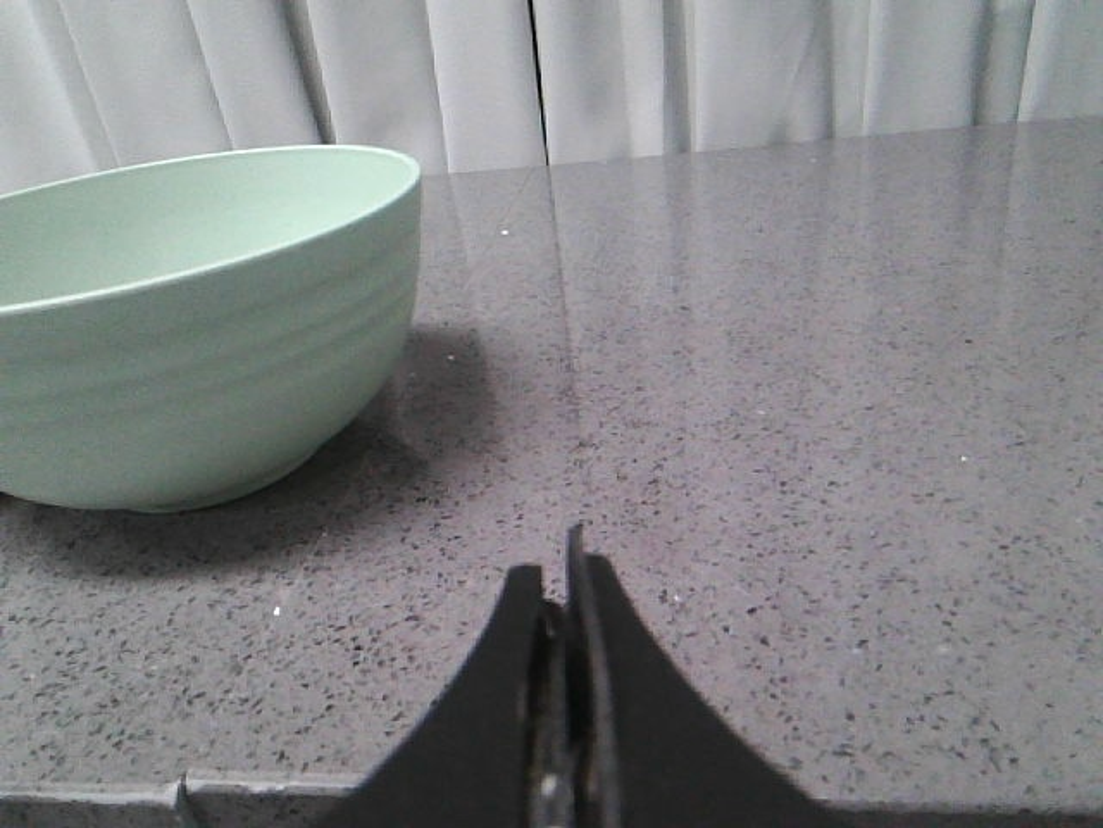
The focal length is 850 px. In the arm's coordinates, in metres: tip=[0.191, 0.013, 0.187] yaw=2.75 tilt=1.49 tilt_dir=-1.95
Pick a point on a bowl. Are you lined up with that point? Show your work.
Bowl: pixel (204, 309)
Going straight down, the gripper lands: below the picture
Error right in the picture ≈ -0.093 m
Error up in the picture ≈ 0.121 m
Picture right, in the arm's axes = (cos(yaw), sin(yaw)) = (cos(2.75), sin(2.75)) = (-0.924, 0.382)
Picture up, in the arm's axes = (-sin(yaw), cos(yaw)) = (-0.382, -0.924)
Move = error right × picture right + error up × picture up = -0.093 × (-0.924, 0.382) + 0.121 × (-0.382, -0.924) = (0.040, -0.147) m
Target = tip + move = (0.191, 0.013) + (0.040, -0.147) = (0.231, -0.134) m
Distance to move = √(0.040² + (-0.147)²) = 0.152 m
Lined up (within 0.02 m)? 0.152 ≥ 0.02, so no
